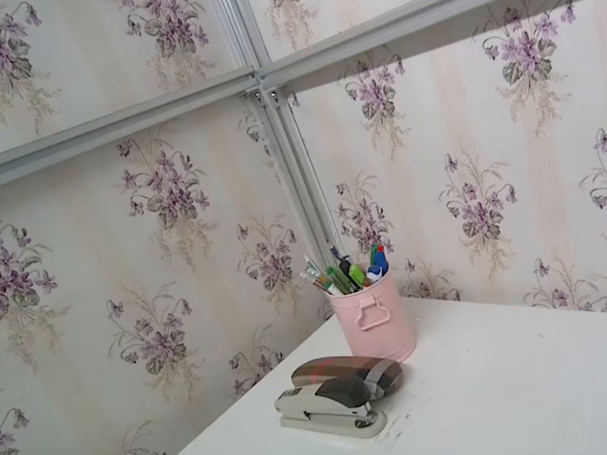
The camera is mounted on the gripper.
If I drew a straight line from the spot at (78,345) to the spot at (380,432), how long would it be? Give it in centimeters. 40.8 cm.
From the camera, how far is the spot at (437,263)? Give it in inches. 30.5 in.
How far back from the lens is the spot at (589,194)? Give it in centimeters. 56.4 cm.
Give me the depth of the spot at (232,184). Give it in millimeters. 845 mm.
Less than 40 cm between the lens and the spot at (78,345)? No.
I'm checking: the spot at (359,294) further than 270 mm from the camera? Yes.
